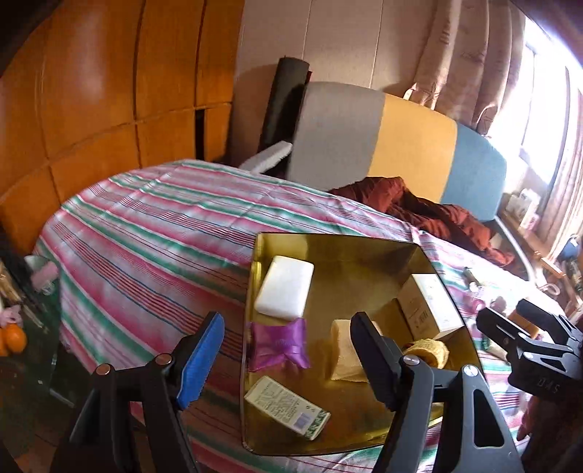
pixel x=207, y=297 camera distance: 0.281 m
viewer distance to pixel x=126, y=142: 0.595 m
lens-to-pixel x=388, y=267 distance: 0.358 m
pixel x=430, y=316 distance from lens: 0.228 m
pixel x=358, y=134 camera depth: 0.858 m
